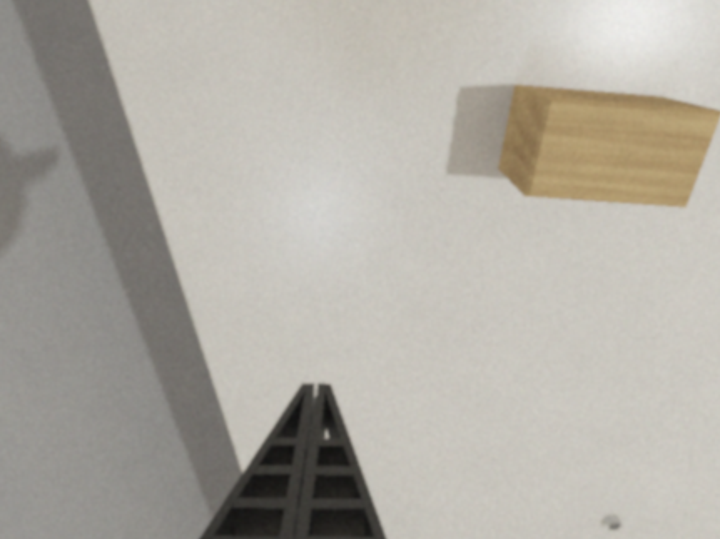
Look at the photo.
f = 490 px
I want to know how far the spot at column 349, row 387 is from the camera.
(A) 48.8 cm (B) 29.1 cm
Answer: B
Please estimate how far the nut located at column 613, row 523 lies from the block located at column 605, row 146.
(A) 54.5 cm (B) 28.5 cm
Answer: B
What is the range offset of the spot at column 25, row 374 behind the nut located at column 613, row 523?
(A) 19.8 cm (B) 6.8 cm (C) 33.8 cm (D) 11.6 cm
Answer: B
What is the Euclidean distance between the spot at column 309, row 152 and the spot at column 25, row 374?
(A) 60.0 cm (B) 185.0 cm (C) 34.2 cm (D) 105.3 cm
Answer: C
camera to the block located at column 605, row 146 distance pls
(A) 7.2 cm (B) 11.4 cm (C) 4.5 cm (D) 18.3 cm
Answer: D
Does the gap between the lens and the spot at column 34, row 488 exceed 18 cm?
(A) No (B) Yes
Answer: B
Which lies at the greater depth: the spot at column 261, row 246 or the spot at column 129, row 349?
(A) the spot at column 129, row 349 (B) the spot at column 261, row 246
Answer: A
